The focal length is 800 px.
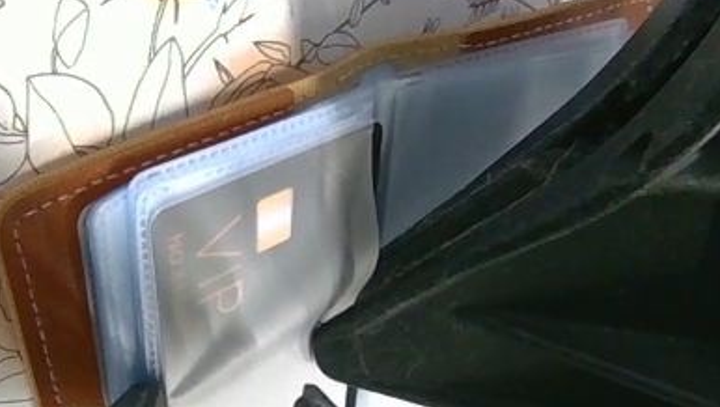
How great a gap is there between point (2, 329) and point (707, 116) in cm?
10.5

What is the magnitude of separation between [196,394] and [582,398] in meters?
0.073

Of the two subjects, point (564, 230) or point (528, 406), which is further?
point (528, 406)

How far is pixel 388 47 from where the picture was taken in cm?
16.7

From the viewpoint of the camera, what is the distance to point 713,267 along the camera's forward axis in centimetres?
13.2

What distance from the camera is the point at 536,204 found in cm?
13.6

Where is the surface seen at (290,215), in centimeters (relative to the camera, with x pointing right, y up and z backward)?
(-1.4, -0.2, -15.1)

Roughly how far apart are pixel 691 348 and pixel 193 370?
3.41 inches

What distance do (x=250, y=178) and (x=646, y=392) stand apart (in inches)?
3.10

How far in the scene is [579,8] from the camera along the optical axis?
19.8 centimetres

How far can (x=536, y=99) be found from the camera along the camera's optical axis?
19.9 cm

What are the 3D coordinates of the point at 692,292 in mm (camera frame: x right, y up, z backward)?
(52, -15, -135)

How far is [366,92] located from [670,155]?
2.34 inches

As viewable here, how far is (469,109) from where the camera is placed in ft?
0.592

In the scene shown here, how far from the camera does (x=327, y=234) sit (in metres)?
0.161

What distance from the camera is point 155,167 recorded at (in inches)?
4.94

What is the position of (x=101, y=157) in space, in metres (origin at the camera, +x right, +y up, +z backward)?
(-0.041, 0.007, -0.123)

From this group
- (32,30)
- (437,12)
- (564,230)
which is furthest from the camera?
(437,12)

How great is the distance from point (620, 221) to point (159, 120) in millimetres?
75

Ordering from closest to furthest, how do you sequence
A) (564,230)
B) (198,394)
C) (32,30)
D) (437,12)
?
(32,30) → (564,230) → (198,394) → (437,12)

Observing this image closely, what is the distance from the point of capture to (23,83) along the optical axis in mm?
110

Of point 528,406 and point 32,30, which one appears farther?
point 528,406

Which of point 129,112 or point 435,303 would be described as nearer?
point 129,112
